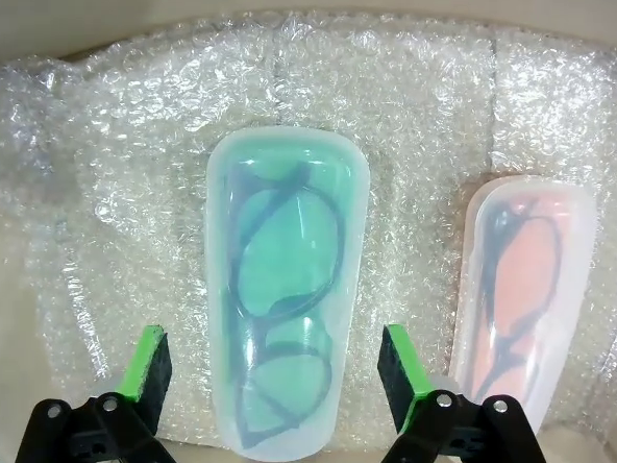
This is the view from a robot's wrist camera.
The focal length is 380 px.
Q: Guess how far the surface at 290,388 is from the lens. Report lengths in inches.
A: 6.8 inches.
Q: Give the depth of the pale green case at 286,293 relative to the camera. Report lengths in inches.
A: 6.2 inches.
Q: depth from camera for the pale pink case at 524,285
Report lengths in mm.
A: 149 millimetres.
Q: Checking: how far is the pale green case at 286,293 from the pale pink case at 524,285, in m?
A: 0.106 metres.
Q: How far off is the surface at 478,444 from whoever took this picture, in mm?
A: 84 millimetres.
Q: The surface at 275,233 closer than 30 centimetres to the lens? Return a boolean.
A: True
